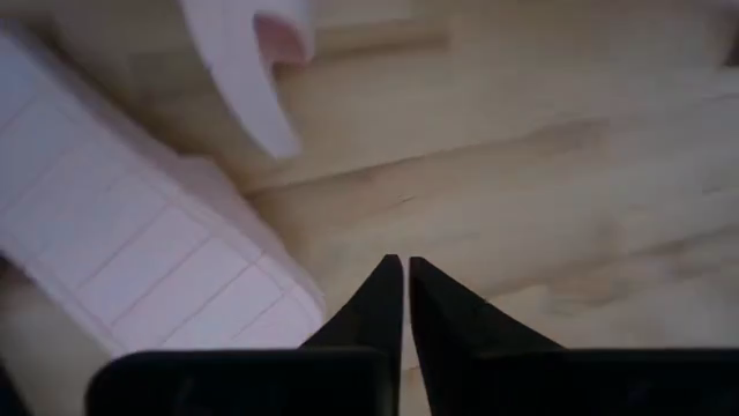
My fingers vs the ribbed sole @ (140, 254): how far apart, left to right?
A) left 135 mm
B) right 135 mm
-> A
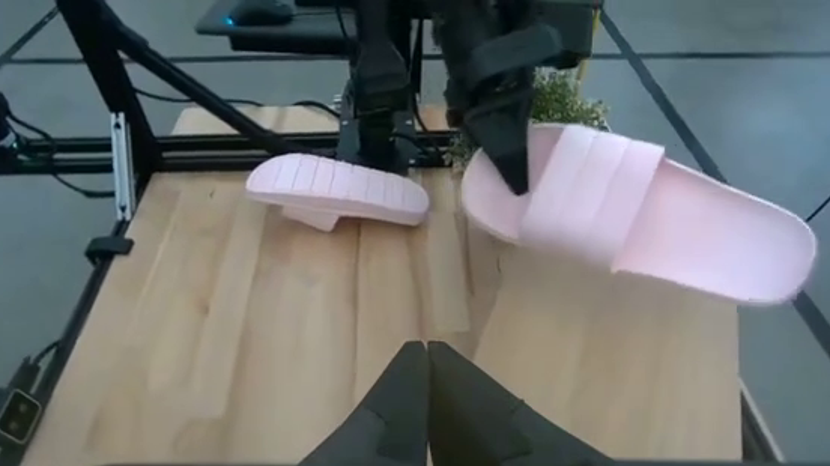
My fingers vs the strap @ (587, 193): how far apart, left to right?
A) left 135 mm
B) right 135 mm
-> B
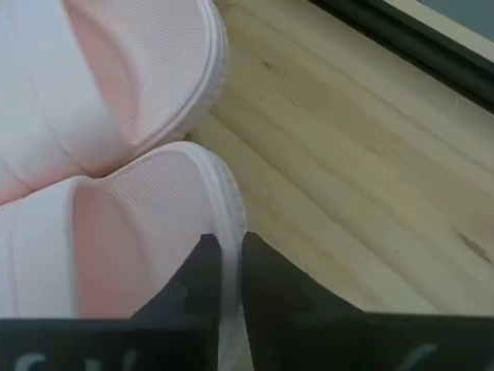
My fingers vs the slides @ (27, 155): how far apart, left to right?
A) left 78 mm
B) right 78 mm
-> A
